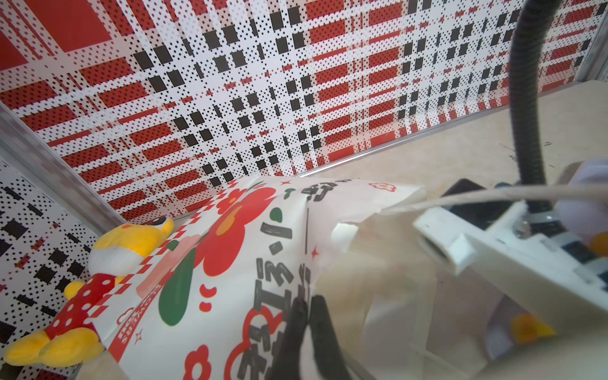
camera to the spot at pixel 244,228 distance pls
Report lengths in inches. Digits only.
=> 5.2
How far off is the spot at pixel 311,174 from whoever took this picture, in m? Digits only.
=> 0.497
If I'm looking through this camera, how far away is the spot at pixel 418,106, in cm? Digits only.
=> 53.4
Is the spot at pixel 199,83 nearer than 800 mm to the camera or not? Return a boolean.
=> true
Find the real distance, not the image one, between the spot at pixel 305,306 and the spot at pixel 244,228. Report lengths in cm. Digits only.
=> 6.3
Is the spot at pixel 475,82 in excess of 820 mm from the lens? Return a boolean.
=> false
